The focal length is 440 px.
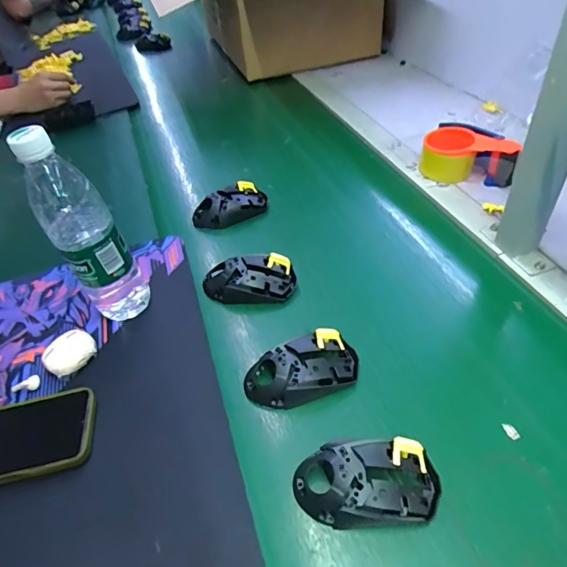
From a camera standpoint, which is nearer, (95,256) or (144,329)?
(95,256)

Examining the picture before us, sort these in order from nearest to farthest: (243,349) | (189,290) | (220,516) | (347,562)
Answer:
(347,562), (220,516), (243,349), (189,290)

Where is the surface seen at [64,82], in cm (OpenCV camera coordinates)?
(-51.6, -47.5, 102.8)

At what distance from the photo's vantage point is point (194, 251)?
616mm

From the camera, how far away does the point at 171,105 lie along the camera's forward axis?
1.01m

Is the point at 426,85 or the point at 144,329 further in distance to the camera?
the point at 426,85

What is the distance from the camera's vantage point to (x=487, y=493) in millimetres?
367

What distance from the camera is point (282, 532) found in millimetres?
351

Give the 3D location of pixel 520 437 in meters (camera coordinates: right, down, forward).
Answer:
(0.215, 0.140, 0.395)

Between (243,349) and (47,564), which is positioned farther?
(243,349)

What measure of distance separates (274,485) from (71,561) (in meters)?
0.17

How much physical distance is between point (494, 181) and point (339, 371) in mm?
447

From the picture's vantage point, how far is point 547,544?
332 mm

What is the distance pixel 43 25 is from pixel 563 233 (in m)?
1.92

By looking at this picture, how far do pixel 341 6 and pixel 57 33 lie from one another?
41.85 inches

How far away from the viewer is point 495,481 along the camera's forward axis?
0.37 meters

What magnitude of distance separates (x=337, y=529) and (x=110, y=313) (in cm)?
34.7

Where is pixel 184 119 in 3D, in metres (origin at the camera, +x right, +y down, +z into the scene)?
(-0.235, -0.391, 1.035)

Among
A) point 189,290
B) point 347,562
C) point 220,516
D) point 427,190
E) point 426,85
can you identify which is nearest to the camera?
point 347,562

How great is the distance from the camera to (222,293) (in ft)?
1.76

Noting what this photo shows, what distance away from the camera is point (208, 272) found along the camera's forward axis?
56.9 centimetres

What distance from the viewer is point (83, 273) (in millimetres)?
459

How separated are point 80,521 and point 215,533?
116mm
